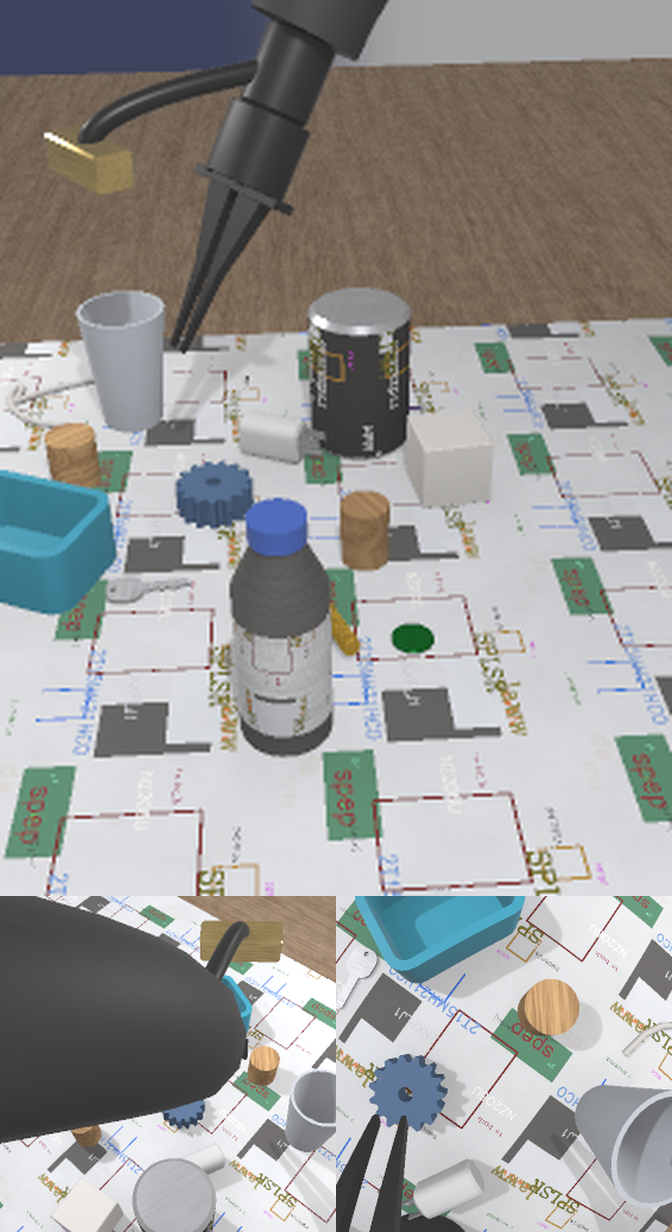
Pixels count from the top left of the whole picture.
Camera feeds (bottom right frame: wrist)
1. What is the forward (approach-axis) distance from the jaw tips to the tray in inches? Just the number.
6.6
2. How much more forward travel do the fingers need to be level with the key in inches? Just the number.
5.5
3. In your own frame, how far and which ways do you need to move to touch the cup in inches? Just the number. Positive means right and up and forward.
+5.8, -3.0, +1.8
